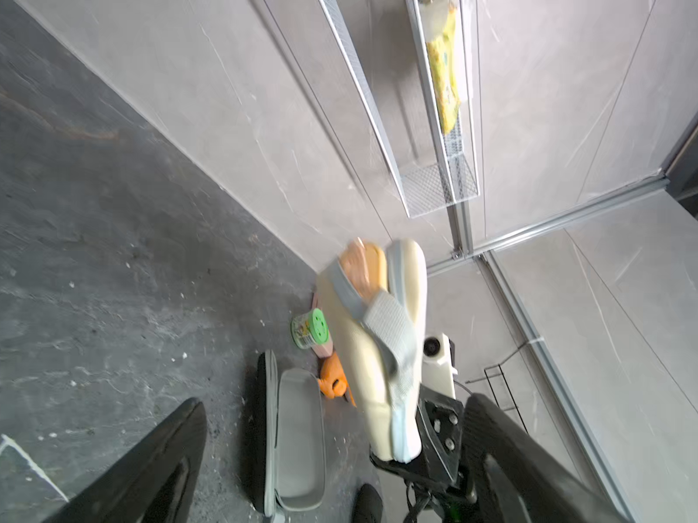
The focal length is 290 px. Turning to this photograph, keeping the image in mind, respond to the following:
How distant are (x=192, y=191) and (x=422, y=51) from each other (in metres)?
0.36

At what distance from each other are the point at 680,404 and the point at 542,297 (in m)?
0.30

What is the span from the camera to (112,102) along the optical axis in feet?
1.15

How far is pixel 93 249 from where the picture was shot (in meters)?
0.28

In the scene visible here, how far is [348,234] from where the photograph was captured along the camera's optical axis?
758mm

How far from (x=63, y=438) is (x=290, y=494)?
313mm

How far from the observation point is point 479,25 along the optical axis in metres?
0.42

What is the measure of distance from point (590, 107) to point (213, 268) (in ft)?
2.45

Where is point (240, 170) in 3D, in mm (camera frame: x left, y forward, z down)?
(202, 525, -158)

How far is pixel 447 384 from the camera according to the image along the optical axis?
1.078 ft

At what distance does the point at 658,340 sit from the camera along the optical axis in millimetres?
709

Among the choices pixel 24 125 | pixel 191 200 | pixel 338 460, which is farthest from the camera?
pixel 338 460

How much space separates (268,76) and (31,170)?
0.29m

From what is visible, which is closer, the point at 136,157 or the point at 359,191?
the point at 136,157

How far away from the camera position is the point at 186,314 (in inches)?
14.11

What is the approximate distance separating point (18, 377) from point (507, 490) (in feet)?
1.00

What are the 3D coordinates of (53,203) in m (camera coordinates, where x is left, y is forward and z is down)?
(0.274, 0.255, -0.051)

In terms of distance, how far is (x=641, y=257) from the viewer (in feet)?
2.56

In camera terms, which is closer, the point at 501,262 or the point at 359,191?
the point at 359,191

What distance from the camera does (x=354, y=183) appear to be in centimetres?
61.6

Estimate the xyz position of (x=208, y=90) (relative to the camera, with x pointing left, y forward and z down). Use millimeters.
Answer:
(204, 405, -232)

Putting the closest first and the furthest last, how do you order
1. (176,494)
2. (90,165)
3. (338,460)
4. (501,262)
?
1. (176,494)
2. (90,165)
3. (338,460)
4. (501,262)

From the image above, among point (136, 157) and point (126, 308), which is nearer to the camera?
point (126, 308)
